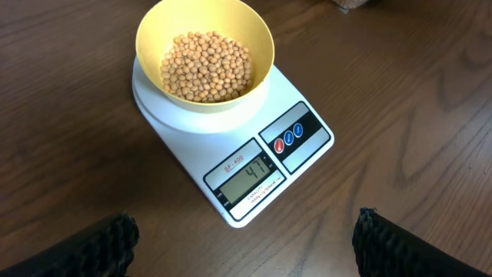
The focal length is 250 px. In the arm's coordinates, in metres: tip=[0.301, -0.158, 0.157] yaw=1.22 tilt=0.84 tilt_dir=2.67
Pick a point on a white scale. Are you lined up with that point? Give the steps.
White scale: pixel (192, 146)
Going straight down, the gripper lands at: (223, 233)
Gap right in the image ≈ -0.036 m
Gap up in the image ≈ 0.081 m
Image right, in the arm's axes = (cos(yaw), sin(yaw)) = (cos(1.22), sin(1.22)) = (0.344, 0.939)
Image up, in the arm's axes = (-sin(yaw), cos(yaw)) = (-0.939, 0.344)
Move = gap right × image right + gap up × image up = -0.036 × (0.344, 0.939) + 0.081 × (-0.939, 0.344) = (-0.088, -0.006) m
Target = tip + move = (0.301, -0.158) + (-0.088, -0.006) = (0.213, -0.164) m
Distance to move = √((-0.088)² + (-0.006)²) = 0.088 m
Lined up (within 0.02 m)? 0.088 ≥ 0.02, so no
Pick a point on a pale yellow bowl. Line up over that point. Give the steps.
Pale yellow bowl: pixel (260, 38)
Going straight down, the gripper lands at: (223, 233)
Gap right in the image ≈ 0.024 m
Gap up in the image ≈ 0.180 m
Image right, in the arm's axes = (cos(yaw), sin(yaw)) = (cos(1.22), sin(1.22)) = (0.344, 0.939)
Image up, in the arm's axes = (-sin(yaw), cos(yaw)) = (-0.939, 0.344)
Move = gap right × image right + gap up × image up = 0.024 × (0.344, 0.939) + 0.180 × (-0.939, 0.344) = (-0.161, 0.084) m
Target = tip + move = (0.301, -0.158) + (-0.161, 0.084) = (0.140, -0.074) m
Distance to move = √((-0.161)² + 0.084²) = 0.182 m
Lined up already (within 0.02 m)? 0.182 ≥ 0.02, so no
